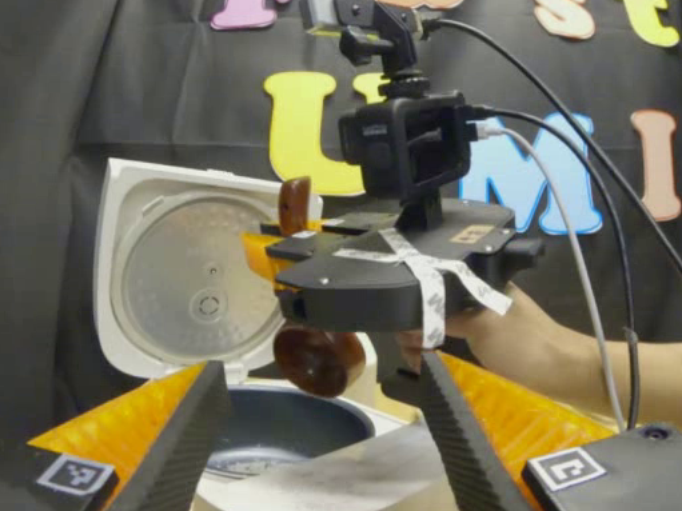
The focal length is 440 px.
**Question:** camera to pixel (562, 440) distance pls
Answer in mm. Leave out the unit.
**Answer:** 90

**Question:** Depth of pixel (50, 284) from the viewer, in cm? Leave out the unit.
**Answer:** 85.1

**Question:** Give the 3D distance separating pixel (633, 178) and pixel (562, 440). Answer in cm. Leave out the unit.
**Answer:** 104.5

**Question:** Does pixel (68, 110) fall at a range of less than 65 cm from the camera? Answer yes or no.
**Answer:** No.

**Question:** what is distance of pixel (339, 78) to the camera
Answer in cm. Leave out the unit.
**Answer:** 91.1

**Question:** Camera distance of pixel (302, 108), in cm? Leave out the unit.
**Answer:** 91.0

